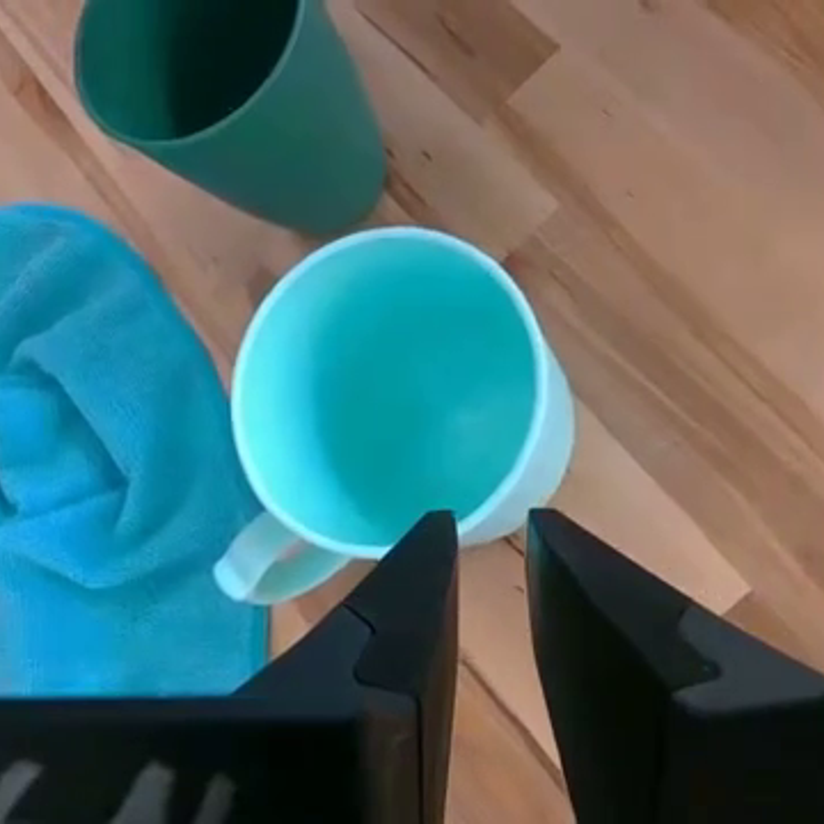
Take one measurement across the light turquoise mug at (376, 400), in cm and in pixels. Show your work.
Real span ≈ 8.7 cm
Edges: (236, 441), (550, 350)
Span in pixels = √((550 - 236)² + (441 - 350)²) = 327 px
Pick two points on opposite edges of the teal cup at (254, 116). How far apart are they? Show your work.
Real span ≈ 9.3 cm
Edges: (90, 116), (371, 116)
Span in pixels = 371 - 90 = 281 px
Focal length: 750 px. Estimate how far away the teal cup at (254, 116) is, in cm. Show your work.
Distance = focal length · real span / span in pixels = 750 · 9.3 / 281 = 24.8 cm
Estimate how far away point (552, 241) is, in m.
0.281
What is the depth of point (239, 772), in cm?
3.5
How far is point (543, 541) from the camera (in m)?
0.094
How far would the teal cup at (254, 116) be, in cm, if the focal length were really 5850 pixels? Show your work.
Distance = focal length · real span / span in pixels = 5850 · 9.3 / 281 = 193.6 cm
